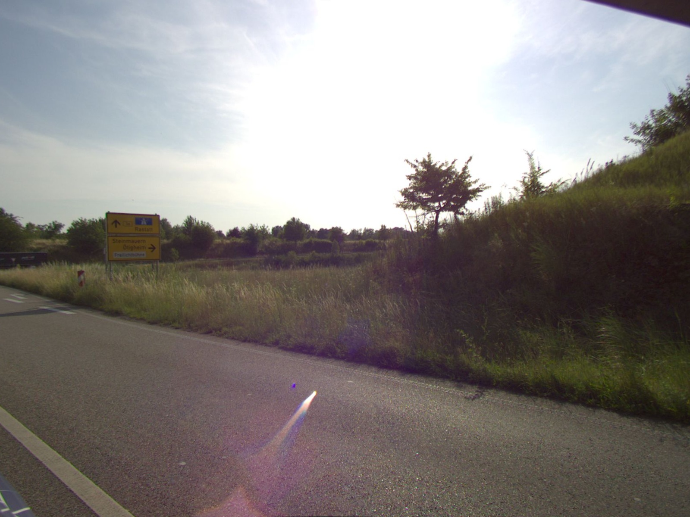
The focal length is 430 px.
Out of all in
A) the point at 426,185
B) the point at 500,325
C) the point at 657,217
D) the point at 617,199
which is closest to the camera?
the point at 500,325

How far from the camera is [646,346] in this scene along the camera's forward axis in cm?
633

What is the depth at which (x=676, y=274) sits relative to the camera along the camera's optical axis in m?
7.66

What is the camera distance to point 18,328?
9.73 meters

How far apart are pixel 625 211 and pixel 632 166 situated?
194 inches

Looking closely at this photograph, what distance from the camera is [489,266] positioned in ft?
32.0

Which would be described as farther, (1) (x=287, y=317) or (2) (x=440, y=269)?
(2) (x=440, y=269)

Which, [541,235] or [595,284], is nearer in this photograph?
[595,284]

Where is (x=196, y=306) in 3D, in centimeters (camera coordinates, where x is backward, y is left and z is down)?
(-1153, 404, 126)

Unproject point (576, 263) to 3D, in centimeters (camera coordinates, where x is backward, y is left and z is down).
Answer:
(-884, -465, 8)

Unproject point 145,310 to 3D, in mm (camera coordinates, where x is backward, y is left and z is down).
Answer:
(-12491, 5905, 1502)

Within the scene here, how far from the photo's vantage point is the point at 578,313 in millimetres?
7790

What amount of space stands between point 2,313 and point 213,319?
7.69 m

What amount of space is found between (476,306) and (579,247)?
96.9 inches

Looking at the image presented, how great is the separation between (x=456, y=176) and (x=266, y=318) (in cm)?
740

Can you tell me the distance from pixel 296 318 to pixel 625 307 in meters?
6.28

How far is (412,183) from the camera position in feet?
47.1

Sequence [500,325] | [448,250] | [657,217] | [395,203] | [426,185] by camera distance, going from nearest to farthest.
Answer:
[500,325] → [657,217] → [448,250] → [426,185] → [395,203]

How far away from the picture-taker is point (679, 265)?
7795 millimetres

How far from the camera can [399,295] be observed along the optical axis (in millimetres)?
10459

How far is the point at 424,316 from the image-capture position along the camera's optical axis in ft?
26.6

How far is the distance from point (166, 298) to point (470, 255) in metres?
9.28
